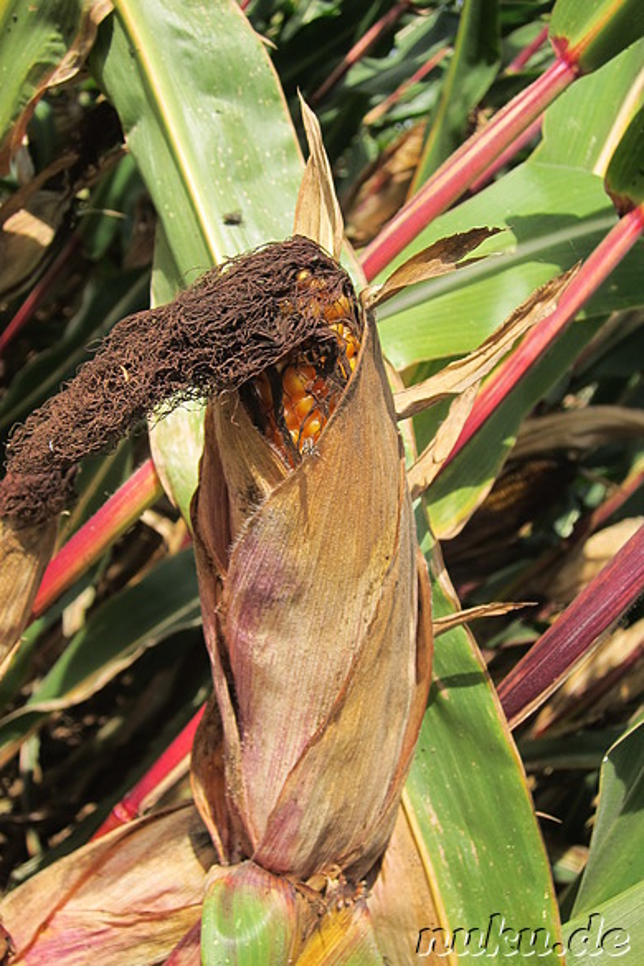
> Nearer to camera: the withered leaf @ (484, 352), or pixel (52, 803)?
the withered leaf @ (484, 352)
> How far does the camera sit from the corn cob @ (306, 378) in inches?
around 16.7 inches
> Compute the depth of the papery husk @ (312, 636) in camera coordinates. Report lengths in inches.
around 17.3 inches
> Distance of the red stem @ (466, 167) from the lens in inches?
around 22.7 inches
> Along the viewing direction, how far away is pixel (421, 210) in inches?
around 22.8 inches
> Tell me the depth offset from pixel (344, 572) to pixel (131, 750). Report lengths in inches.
around 12.2 inches
